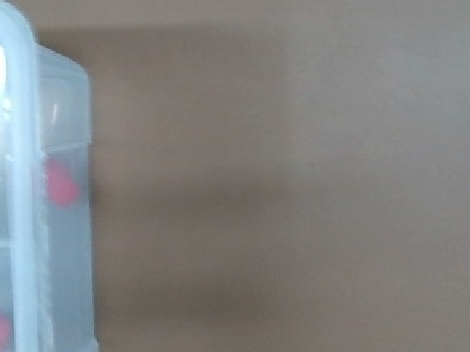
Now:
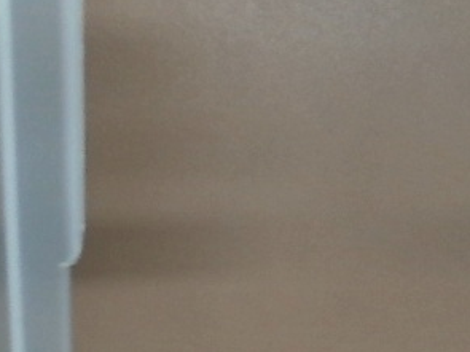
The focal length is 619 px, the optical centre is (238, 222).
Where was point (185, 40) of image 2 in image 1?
[377, 74]
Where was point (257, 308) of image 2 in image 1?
[431, 244]
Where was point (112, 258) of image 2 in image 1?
[334, 211]
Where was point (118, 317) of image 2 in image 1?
[339, 250]
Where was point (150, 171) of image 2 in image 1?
[358, 154]
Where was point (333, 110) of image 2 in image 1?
out of view
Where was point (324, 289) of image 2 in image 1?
out of view
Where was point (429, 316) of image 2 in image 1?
out of view
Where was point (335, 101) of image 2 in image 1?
out of view
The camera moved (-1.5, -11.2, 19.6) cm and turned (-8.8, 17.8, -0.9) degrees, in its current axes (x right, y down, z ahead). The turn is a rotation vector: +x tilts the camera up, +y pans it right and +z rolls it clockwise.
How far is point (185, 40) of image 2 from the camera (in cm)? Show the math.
Match in image 1: (377, 74)
Lens distortion: small
Without the rotation = (377, 74) rotated by (8.8, -17.8, 0.9) degrees = (187, -27)
Disparity in y = -27 - 40 = -67 px
Pixels from centre = -27 - 222 = -249 px
Depth = (focal length * move down - pixels from centre * move ahead) / disparity = (619 * (-11.2) - (-249) * 19.6) / (-67) = (-6932.8 - (-4880.4)) / (-67) = -2052.4 / (-67) = 30.6 cm
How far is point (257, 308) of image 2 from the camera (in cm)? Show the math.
Match in image 1: (431, 244)
Lens distortion: small
Without the rotation = (431, 244) rotated by (8.8, -17.8, 0.9) degrees = (233, 150)
Disparity in y = 150 - 308 = -158 px
Pixels from centre = 150 - 222 = -72 px
Depth = (focal length * move down - pixels from centre * move ahead) / disparity = (619 * (-11.2) - (-72) * 19.6) / (-158) = (-6932.8 - (-1411.2)) / (-158) = -5521.6 / (-158) = 34.9 cm
